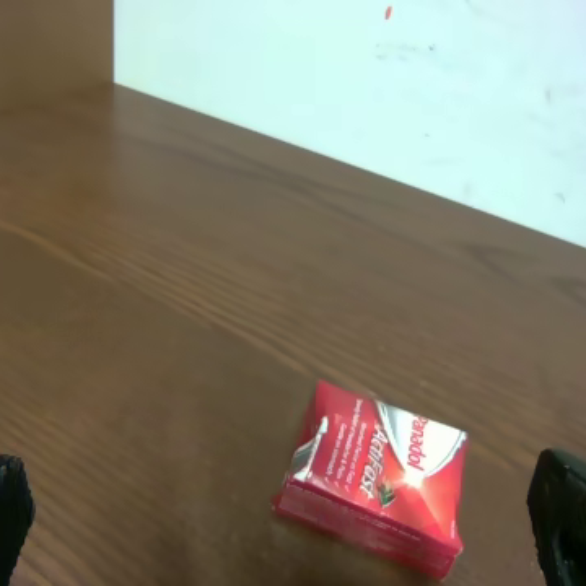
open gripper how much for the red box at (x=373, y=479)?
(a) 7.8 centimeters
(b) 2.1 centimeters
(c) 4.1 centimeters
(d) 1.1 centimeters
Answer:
a
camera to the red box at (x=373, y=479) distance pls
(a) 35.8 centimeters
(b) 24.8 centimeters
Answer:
b
